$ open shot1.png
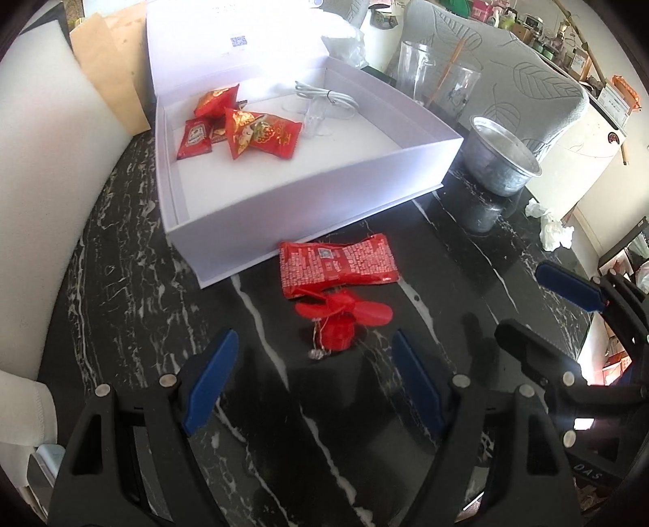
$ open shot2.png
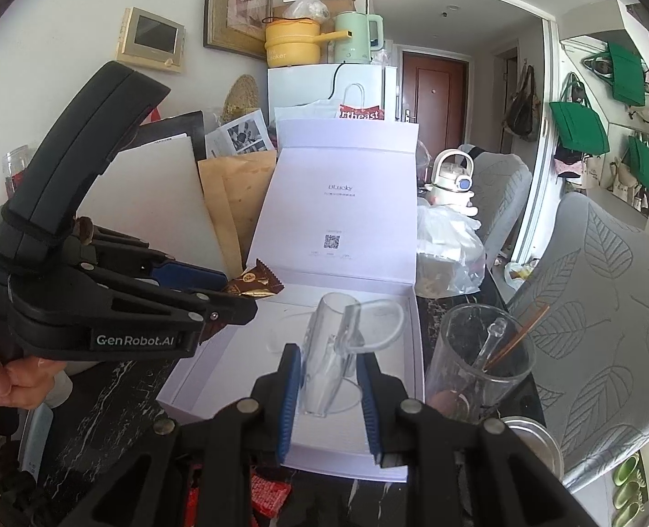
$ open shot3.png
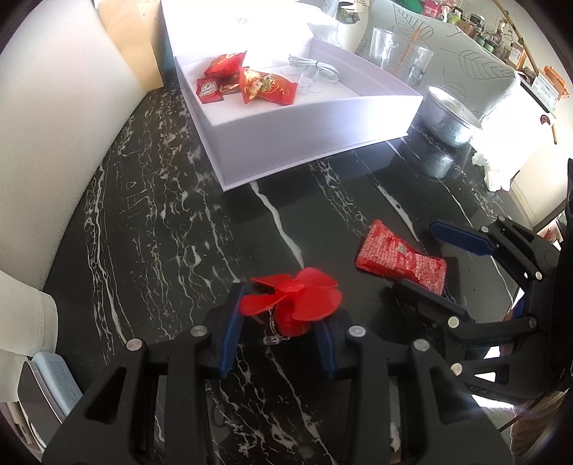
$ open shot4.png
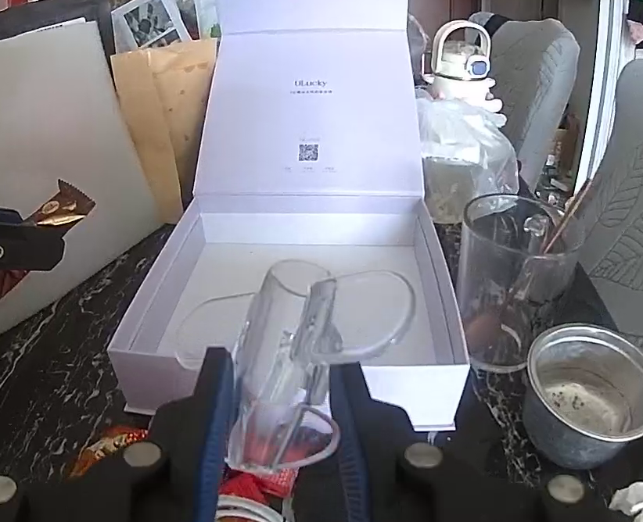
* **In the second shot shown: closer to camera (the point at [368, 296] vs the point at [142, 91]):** The point at [142, 91].
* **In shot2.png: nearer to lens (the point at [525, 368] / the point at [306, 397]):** The point at [306, 397].
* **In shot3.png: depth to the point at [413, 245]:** 0.149 metres.
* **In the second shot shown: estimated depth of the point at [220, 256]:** 0.426 metres.
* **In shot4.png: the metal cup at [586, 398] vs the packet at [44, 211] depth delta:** 0.103 metres.
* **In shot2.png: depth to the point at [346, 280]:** 0.355 metres.
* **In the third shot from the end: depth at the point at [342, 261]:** 0.359 metres.
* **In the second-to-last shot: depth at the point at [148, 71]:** 0.221 metres.
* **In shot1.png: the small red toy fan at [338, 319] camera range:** 0.127 metres.
